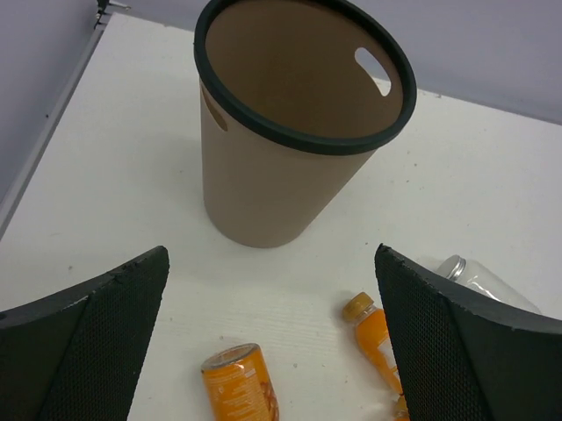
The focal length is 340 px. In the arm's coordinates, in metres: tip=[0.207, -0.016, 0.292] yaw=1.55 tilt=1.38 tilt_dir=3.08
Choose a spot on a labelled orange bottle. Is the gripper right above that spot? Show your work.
Labelled orange bottle: at (362, 313)
Spot straight below the gripper: (221, 353)
Offset right in the picture ~ 0.164 m
Offset up in the picture ~ 0.052 m
Picture right, in the arm's axes = (cos(yaw), sin(yaw)) = (cos(1.55), sin(1.55)) = (0.021, 1.000)
Picture up, in the arm's axes = (-sin(yaw), cos(yaw)) = (-1.000, 0.021)
Move = offset right * picture right + offset up * picture up = 0.164 * (0.021, 1.000) + 0.052 * (-1.000, 0.021) = (-0.049, 0.165) m
Target = tip + move = (0.207, -0.016) + (-0.049, 0.165) = (0.158, 0.149) m
Distance to move = sqrt((-0.049)**2 + 0.165**2) = 0.172 m
Lined up (within 0.02 m)? 0.172 >= 0.02, so no
